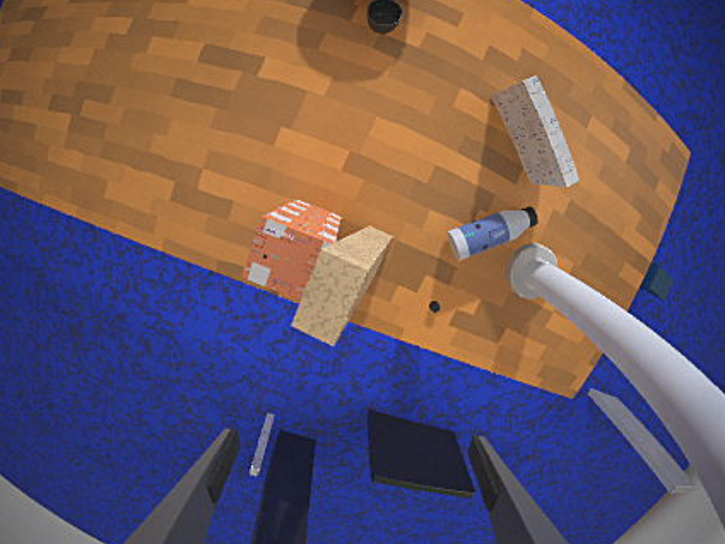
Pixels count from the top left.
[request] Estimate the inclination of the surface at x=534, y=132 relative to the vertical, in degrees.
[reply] 0 deg.
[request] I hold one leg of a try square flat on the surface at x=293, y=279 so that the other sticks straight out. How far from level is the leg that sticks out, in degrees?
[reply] 90 deg.
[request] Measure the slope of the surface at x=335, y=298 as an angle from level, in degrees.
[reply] 12 deg.
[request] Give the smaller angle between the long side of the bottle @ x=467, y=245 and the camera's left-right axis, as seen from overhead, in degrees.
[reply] 22 deg.
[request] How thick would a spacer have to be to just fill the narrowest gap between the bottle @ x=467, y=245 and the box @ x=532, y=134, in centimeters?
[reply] 3.6 centimeters.
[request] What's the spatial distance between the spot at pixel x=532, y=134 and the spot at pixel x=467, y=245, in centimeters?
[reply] 18.0 centimeters.
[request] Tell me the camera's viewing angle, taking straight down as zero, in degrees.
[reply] 16 deg.
